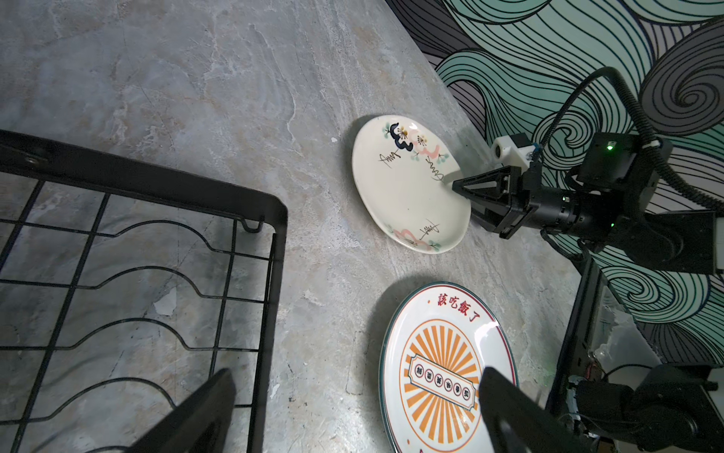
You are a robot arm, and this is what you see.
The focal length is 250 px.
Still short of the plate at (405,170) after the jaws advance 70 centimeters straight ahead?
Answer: No
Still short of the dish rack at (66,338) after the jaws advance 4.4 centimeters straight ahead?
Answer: Yes
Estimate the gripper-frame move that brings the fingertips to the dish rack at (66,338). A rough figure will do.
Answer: It's 19 centimeters to the left, 5 centimeters down and 6 centimeters forward in the gripper's frame.
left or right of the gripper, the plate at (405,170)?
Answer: Right, I think.
